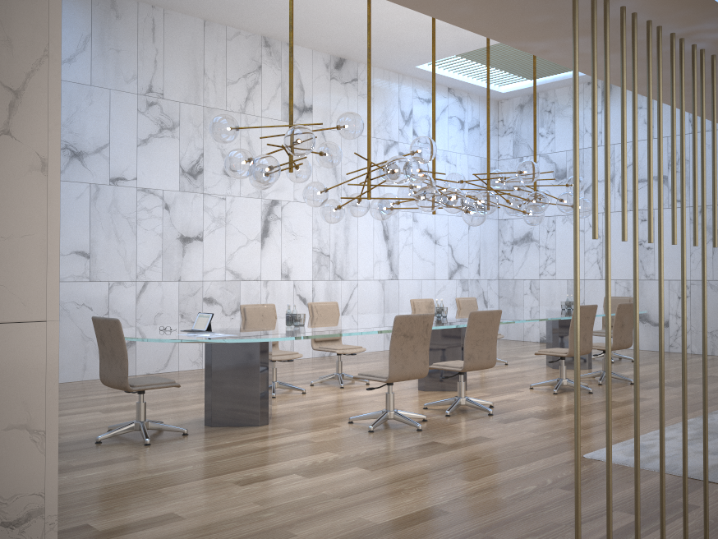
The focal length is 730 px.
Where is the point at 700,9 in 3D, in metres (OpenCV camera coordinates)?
(1.51, -1.15, 3.17)

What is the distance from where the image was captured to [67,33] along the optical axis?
917cm

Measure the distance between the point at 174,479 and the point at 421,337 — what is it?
247 centimetres

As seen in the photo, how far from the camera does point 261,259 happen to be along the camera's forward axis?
1113cm

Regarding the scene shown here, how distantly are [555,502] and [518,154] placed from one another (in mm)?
11431

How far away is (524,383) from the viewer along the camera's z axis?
352 inches

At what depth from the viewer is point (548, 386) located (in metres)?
8.67

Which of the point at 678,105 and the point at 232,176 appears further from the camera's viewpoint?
the point at 232,176

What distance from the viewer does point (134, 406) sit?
747cm

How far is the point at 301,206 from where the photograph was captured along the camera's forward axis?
1166cm

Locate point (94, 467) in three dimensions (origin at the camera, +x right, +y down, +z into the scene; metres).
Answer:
(-1.83, 1.37, 5.10)

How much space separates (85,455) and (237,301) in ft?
18.0

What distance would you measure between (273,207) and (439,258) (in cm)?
397

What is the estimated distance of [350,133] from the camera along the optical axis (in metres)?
7.29

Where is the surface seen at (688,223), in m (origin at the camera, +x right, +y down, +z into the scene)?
(5.62, -0.79, 12.27)

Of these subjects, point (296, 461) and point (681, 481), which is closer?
point (681, 481)

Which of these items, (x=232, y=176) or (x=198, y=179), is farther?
(x=198, y=179)

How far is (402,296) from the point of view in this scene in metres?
13.2

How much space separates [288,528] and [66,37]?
7561 mm

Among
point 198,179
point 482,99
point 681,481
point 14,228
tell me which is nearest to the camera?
point 14,228

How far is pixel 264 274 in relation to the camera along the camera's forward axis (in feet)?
36.6

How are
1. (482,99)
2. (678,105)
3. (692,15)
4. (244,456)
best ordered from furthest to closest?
(482,99) → (244,456) → (678,105) → (692,15)

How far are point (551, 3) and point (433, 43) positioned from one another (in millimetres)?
5637
